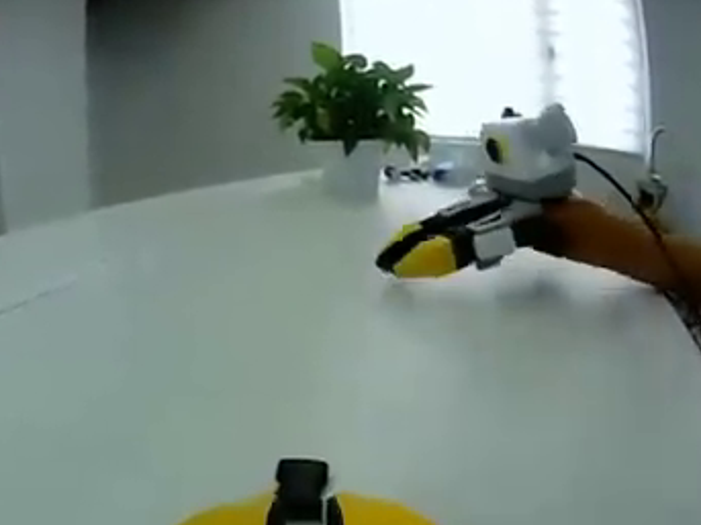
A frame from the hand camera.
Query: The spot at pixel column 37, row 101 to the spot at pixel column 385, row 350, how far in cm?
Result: Estimated: 282.3 cm.
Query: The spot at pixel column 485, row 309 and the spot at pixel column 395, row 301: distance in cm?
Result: They're about 7.2 cm apart.
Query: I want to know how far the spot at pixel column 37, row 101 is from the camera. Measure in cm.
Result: Somewhere near 203.0 cm.
